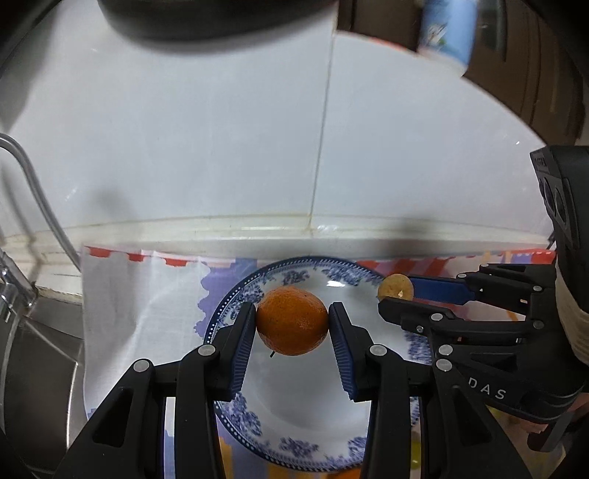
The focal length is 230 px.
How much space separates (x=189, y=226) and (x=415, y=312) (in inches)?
8.92

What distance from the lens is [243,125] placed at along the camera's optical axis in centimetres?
16.4

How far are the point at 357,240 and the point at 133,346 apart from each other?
274 millimetres

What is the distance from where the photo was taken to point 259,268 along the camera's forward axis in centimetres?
24.0

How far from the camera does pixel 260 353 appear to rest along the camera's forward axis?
0.185m

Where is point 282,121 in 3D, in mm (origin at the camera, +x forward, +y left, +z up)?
(165, 8, 106)

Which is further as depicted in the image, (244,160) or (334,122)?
(244,160)

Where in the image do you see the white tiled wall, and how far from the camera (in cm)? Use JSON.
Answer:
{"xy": [220, 147], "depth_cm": 17.6}

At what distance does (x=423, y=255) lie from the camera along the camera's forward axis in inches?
10.79

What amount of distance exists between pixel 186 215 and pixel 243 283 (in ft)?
0.313

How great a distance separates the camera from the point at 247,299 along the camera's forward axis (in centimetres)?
21.8

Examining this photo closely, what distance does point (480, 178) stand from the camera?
20.5 cm

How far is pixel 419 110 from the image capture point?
0.506 ft

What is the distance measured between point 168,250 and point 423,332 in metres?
0.254

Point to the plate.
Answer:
(235, 300)

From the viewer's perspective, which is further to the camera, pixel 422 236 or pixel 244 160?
pixel 422 236

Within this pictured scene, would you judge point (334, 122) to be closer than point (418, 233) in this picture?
Yes

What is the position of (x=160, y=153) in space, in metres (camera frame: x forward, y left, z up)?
(0.170, 0.121, 0.089)

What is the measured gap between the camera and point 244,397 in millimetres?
153
